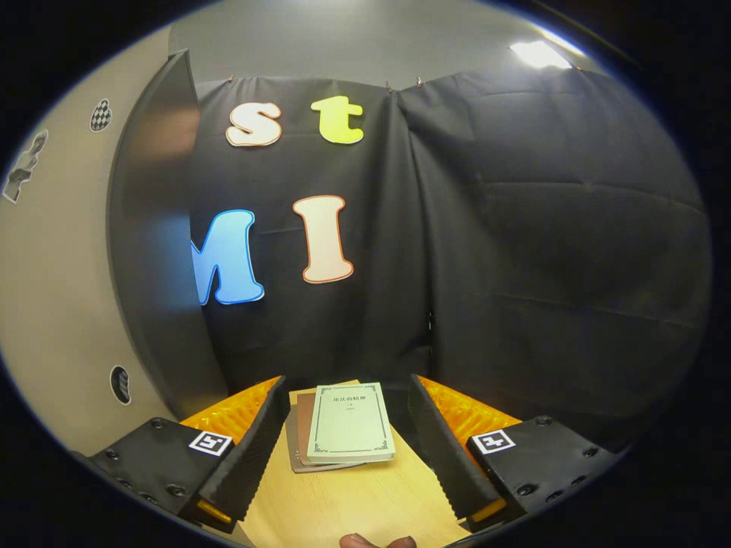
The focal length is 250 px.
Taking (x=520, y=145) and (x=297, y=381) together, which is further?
(x=297, y=381)

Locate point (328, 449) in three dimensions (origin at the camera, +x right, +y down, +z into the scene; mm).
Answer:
(-45, 276, 252)

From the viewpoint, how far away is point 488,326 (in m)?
0.471

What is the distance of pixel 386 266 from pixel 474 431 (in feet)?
1.649

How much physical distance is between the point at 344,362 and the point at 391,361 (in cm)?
12.5

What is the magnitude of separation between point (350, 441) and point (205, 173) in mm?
627

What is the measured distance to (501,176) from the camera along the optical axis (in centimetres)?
39.5

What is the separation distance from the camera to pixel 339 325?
545 mm

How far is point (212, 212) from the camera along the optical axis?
16.55 inches

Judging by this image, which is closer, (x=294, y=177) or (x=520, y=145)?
(x=520, y=145)

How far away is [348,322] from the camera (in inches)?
21.78

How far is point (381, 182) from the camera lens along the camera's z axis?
0.558 metres

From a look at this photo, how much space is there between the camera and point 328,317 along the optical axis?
533 mm

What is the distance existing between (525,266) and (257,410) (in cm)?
47.5

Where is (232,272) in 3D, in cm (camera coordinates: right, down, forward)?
(-27.0, -0.6, 44.4)

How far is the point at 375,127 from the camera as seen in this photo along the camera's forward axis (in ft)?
1.790

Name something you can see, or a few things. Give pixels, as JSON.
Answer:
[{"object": "wooden bench", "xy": [347, 511]}]
